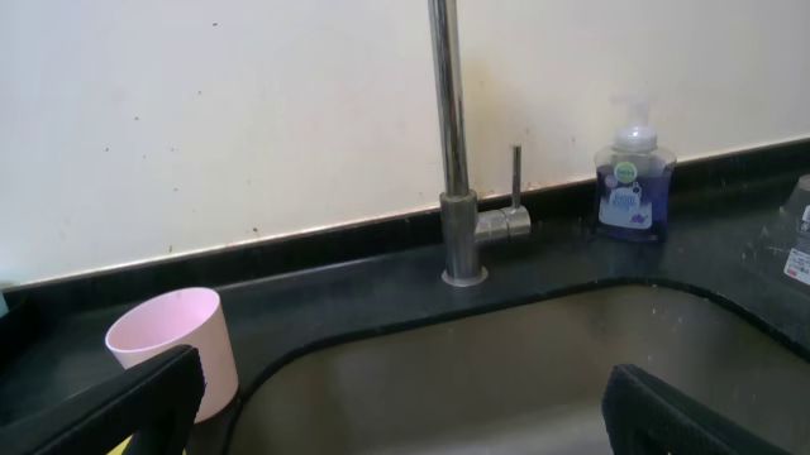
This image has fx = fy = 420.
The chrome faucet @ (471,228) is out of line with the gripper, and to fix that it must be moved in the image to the left.
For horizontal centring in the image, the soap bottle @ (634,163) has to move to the left.
